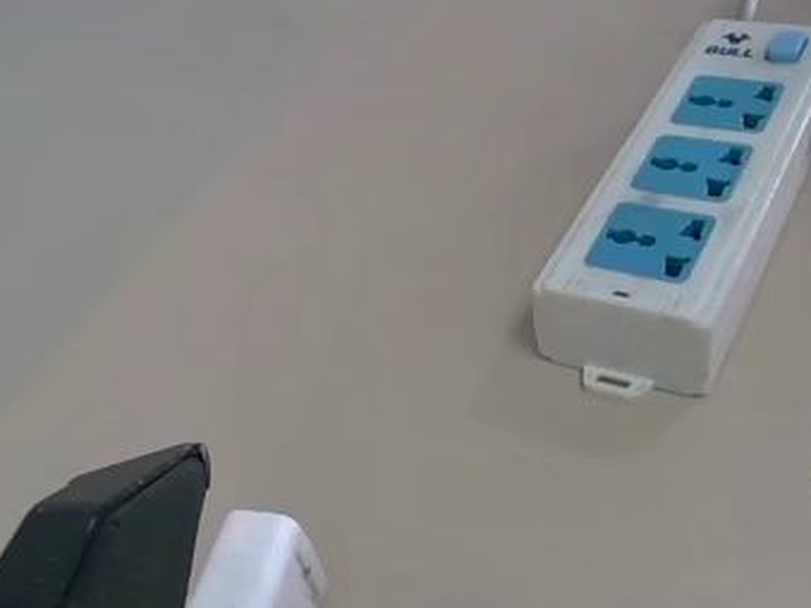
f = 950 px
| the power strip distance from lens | 31.0 centimeters |
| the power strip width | 6.3 centimeters |
